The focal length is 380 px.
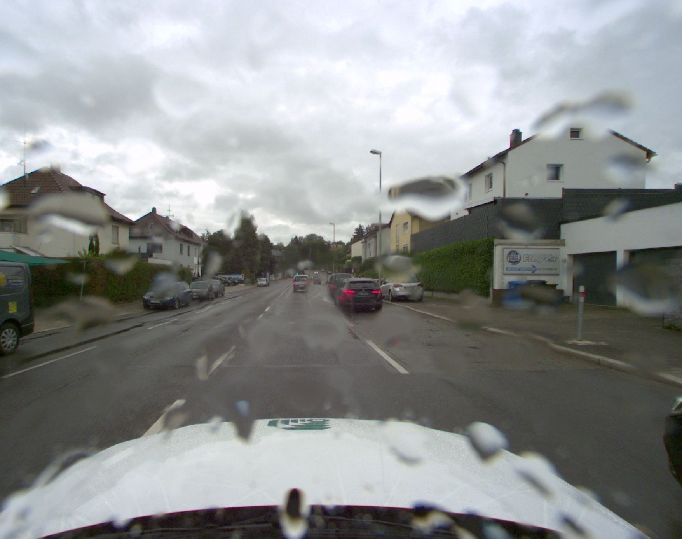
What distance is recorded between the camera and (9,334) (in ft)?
22.8

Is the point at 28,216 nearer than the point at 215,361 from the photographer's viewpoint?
No

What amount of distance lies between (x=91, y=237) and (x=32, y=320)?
23742 millimetres

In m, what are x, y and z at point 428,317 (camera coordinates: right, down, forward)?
(3.00, 1.70, 13.78)

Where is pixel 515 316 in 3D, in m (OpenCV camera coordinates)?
(5.74, 1.58, 13.48)

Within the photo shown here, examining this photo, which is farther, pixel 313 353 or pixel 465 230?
pixel 465 230

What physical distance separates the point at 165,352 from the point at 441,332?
22.8ft

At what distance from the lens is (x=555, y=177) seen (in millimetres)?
26508

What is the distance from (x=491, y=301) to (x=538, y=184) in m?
12.0

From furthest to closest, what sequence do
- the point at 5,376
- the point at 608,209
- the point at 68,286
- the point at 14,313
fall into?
the point at 608,209 → the point at 68,286 → the point at 14,313 → the point at 5,376

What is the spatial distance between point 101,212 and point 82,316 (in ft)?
57.5

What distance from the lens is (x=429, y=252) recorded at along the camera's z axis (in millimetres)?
25225

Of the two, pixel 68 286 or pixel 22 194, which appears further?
pixel 22 194

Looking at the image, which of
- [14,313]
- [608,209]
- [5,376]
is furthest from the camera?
[608,209]

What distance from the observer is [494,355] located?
24.6 feet

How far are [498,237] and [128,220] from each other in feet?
100

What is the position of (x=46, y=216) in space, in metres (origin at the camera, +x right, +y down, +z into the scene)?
(-20.91, -3.72, 24.39)

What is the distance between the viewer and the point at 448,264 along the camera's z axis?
2225cm

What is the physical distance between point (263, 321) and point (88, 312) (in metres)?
9.13

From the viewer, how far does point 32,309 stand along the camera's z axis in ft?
24.9

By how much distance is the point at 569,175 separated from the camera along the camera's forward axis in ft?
87.2

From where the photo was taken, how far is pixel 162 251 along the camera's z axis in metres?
46.6

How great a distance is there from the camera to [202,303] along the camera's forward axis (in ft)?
75.8
